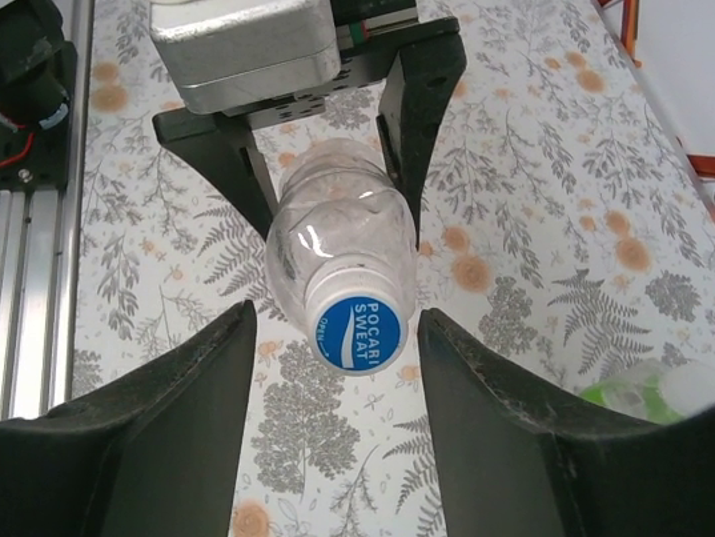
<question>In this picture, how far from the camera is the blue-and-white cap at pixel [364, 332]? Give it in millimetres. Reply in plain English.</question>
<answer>In this image, the depth of the blue-and-white cap at pixel [364, 332] is roughly 151 mm.</answer>
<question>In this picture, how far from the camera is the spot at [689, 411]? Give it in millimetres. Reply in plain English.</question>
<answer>In this image, the depth of the spot at [689, 411] is roughly 355 mm.</answer>
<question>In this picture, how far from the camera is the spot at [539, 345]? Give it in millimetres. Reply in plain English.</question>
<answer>In this image, the depth of the spot at [539, 345] is roughly 520 mm.</answer>
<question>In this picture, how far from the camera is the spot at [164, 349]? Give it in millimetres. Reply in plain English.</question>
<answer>In this image, the depth of the spot at [164, 349] is roughly 458 mm.</answer>
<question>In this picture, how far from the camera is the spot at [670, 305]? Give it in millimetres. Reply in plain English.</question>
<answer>In this image, the depth of the spot at [670, 305] is roughly 567 mm.</answer>
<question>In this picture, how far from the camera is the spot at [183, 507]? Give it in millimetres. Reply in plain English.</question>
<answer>In this image, the depth of the spot at [183, 507] is roughly 82 mm.</answer>
